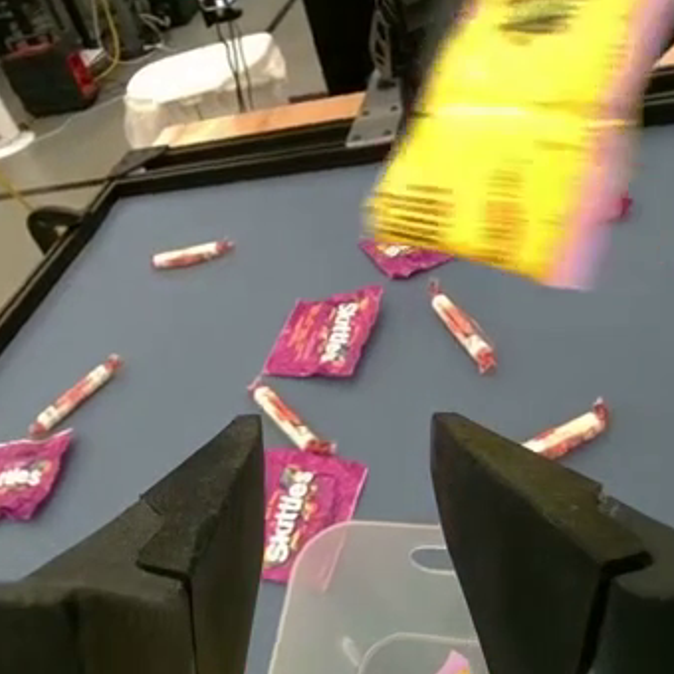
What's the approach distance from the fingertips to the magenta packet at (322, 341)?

0.333 m

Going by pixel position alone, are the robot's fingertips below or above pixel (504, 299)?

below

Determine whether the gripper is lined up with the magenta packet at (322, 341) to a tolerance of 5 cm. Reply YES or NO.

NO

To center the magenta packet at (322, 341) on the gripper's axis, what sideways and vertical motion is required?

right 0.015 m, down 0.103 m

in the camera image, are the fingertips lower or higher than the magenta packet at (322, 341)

lower

